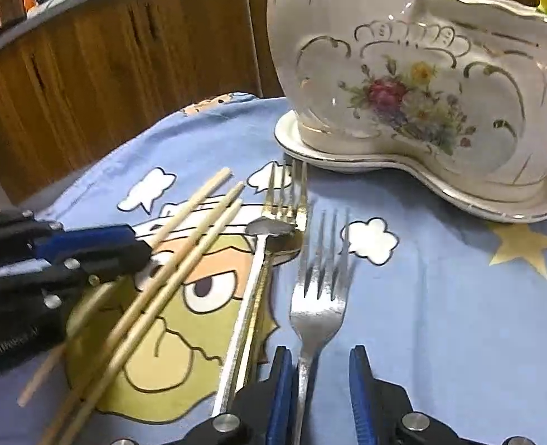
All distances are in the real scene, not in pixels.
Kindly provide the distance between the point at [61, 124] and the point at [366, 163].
136.8 centimeters
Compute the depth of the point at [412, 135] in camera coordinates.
16.2 centimeters
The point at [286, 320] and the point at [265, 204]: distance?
7.8 centimeters
